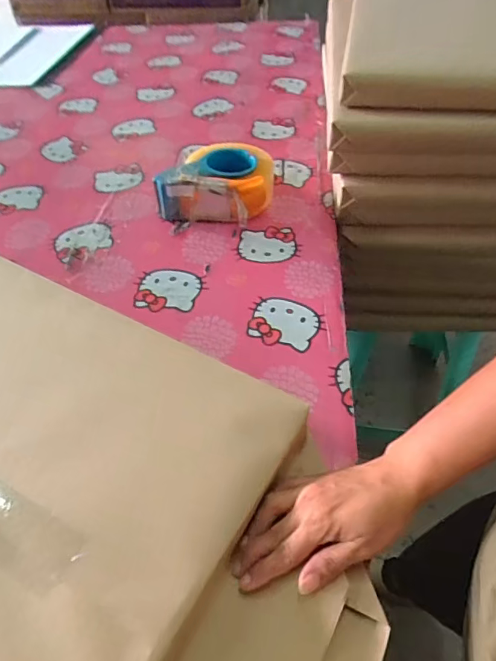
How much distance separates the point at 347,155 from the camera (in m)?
0.579

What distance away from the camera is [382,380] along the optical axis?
57.78 inches

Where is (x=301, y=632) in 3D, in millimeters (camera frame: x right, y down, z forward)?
(39, 224, 348)

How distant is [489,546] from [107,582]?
0.279 m

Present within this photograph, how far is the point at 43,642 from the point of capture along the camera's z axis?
316mm

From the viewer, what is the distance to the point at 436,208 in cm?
62.2

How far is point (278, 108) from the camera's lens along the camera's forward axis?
2.914 feet

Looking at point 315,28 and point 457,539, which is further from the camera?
point 315,28

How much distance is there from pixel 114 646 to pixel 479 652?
0.786 ft

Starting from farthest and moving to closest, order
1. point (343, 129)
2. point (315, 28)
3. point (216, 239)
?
point (315, 28) > point (216, 239) > point (343, 129)

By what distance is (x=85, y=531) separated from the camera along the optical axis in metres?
0.359

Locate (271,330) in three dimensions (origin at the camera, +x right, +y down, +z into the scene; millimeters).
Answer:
(27, 0, 544)

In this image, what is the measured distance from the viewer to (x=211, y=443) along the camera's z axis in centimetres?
39.7

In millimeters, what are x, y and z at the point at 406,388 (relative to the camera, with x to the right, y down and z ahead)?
(500, 181, 1480)

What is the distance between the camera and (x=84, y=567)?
34.3 cm

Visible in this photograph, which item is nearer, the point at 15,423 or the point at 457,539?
the point at 15,423

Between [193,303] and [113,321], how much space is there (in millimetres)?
116

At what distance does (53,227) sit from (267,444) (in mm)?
476

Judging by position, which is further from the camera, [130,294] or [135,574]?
[130,294]

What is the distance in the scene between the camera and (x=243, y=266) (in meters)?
0.614

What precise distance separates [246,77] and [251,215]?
446 millimetres

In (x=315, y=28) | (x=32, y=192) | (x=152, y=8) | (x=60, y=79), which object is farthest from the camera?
(x=152, y=8)

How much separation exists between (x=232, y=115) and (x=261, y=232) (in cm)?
35.8
